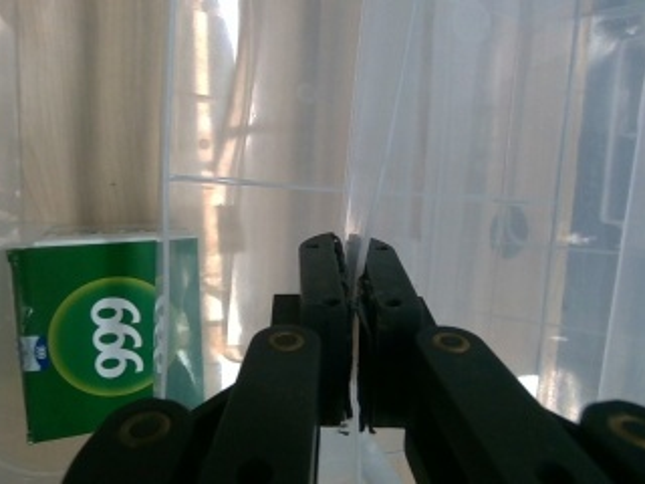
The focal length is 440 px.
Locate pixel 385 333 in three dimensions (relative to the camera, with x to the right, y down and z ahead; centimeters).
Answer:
(1.1, 1.6, 7.8)

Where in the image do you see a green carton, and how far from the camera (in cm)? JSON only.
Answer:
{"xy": [105, 337], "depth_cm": 18.5}

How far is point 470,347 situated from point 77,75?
25.3 cm

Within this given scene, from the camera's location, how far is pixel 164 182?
0.250 metres

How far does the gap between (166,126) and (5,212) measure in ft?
0.322

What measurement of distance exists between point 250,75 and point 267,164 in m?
0.054

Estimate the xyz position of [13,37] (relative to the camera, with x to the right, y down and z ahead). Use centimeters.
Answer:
(-16.1, -10.7, 22.0)

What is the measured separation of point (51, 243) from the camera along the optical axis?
177 millimetres

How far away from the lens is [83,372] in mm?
183

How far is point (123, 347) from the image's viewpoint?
18.9 cm

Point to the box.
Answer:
(484, 152)

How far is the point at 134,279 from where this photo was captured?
0.614 ft

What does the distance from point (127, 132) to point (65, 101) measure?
3.5 cm

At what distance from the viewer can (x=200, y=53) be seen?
25.4 centimetres

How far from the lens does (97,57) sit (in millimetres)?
239

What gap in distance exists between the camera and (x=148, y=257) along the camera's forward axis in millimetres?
189

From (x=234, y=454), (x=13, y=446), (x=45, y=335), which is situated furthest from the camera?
(x=13, y=446)

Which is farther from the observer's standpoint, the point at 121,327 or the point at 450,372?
the point at 121,327

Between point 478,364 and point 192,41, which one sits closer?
point 478,364
